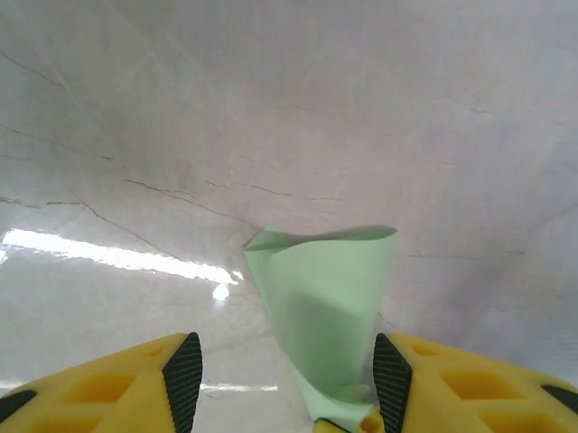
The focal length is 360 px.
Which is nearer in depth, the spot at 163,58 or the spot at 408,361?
The spot at 408,361
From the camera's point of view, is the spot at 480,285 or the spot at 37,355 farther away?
The spot at 480,285
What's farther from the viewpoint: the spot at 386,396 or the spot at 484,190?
The spot at 484,190
